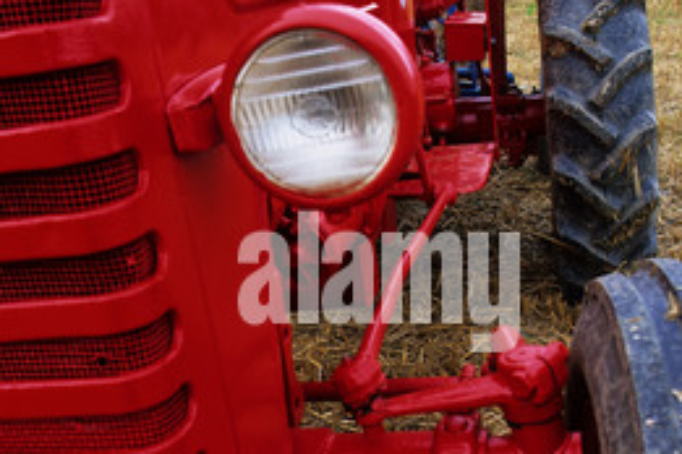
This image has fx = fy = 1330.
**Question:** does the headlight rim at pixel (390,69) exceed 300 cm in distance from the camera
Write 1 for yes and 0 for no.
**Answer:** 0

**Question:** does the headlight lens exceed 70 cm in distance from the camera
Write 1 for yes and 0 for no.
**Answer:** 1

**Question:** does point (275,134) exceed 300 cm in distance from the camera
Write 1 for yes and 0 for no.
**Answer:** 0

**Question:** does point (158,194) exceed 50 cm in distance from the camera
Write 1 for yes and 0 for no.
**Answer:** 1

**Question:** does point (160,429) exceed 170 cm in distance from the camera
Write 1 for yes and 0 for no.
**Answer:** 0

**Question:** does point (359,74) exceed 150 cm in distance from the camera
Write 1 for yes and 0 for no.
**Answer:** 0

